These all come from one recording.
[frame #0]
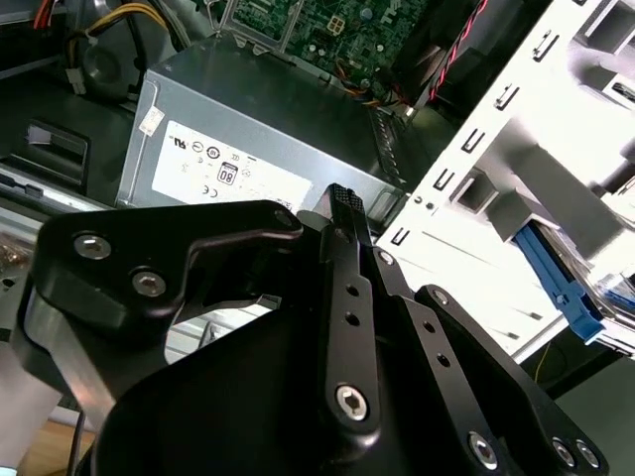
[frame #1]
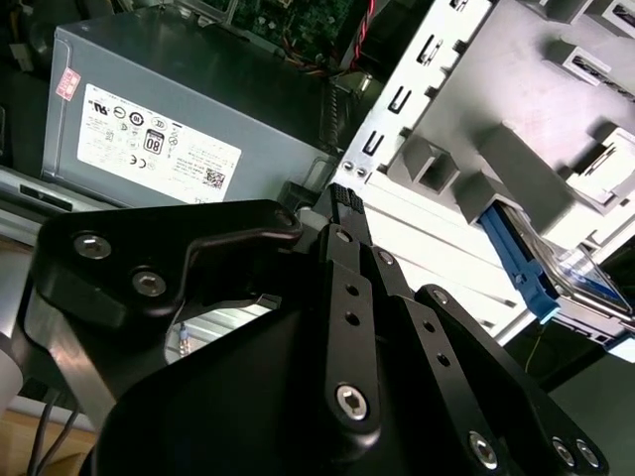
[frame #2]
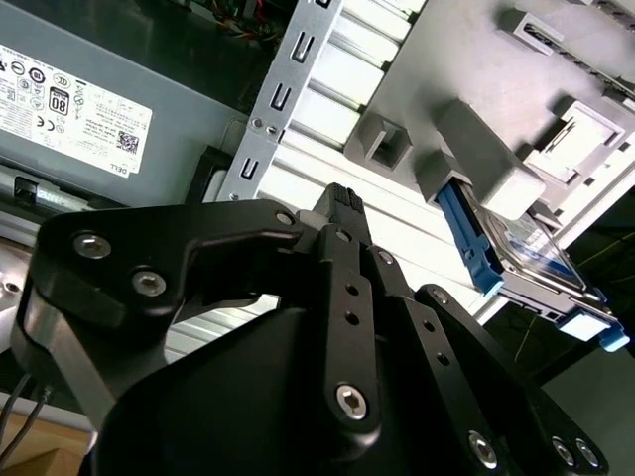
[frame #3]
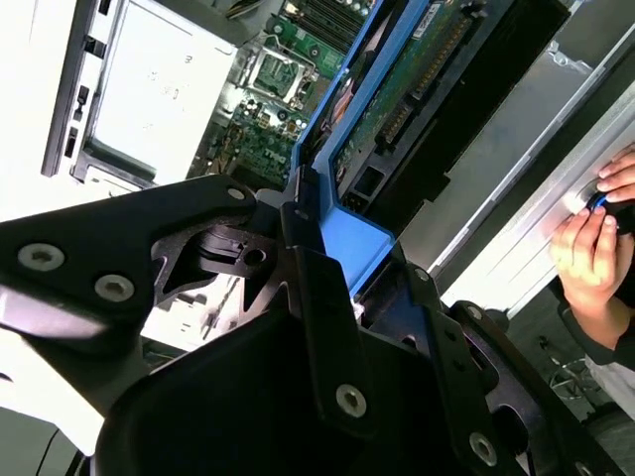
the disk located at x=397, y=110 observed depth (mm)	121
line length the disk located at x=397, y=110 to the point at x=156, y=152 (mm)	246
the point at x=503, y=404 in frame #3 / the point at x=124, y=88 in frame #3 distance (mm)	305
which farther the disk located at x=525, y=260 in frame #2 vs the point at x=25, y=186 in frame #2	disk located at x=525, y=260 in frame #2
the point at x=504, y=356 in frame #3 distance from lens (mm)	108
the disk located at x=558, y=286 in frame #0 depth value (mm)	295
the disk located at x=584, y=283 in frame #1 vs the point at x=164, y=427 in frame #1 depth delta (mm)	230
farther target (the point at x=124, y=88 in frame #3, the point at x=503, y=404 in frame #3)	point at x=124, y=88 in frame #3
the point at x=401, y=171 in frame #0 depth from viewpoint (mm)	230
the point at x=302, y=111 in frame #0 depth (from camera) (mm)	232
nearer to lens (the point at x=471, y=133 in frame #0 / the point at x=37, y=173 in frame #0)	point at x=471, y=133 in frame #0
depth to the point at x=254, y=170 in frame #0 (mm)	205
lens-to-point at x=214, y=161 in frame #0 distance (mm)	203
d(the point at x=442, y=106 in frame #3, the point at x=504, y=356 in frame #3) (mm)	73
